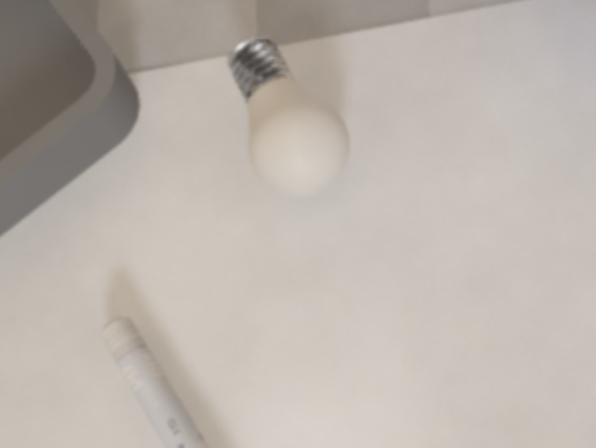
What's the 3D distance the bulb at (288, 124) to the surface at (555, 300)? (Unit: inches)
3.7 inches
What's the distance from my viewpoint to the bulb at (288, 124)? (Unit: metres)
0.234 metres
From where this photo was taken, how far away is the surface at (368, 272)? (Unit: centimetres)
25.0 centimetres
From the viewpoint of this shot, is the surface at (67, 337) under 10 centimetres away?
no
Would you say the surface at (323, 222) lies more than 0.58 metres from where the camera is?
no
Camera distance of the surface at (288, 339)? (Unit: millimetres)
247 millimetres
